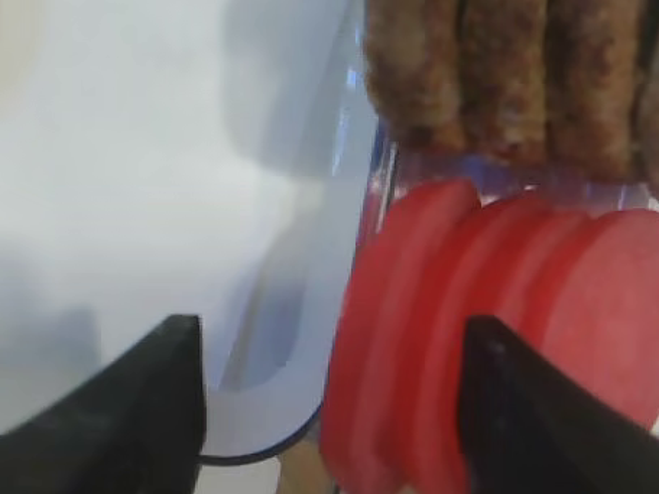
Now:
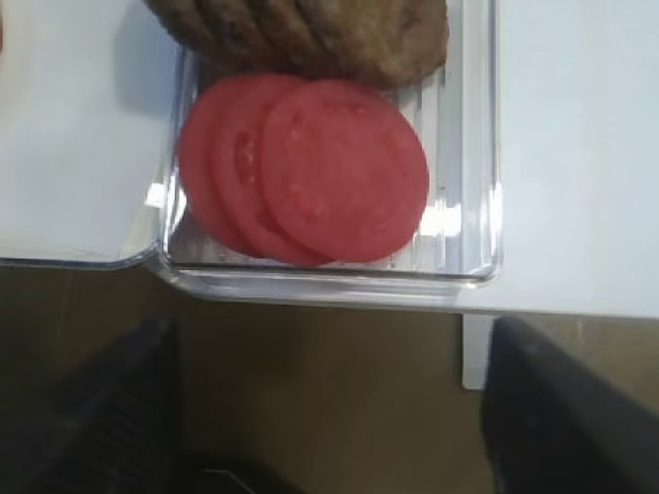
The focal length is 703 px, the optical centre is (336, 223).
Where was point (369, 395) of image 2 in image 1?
hidden
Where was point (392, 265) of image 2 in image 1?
hidden
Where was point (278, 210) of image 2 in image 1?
hidden
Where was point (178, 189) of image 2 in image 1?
hidden
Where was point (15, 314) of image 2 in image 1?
out of view
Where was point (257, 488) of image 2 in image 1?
hidden
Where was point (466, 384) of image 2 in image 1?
hidden
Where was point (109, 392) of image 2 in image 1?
on the gripper
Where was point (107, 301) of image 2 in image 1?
hidden
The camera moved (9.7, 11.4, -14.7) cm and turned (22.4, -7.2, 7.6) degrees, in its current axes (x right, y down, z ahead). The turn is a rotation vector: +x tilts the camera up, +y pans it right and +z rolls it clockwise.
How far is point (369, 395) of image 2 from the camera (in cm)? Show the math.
Match in image 1: hidden, so can't triangulate
Depth ~ 112.9 cm
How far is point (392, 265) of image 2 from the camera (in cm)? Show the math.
Match in image 1: hidden, so can't triangulate
Depth ~ 32.0 cm
